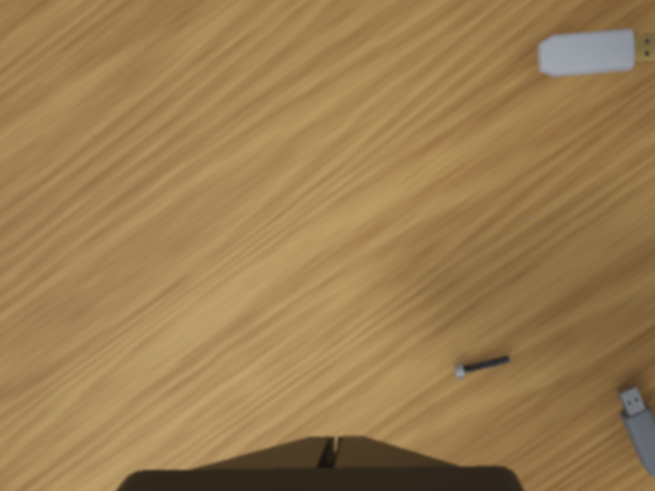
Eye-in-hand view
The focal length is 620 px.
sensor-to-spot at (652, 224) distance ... 27.7 cm
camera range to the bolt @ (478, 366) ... 28.3 cm
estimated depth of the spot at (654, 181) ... 27.5 cm
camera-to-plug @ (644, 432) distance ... 27.7 cm
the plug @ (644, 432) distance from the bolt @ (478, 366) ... 8.3 cm
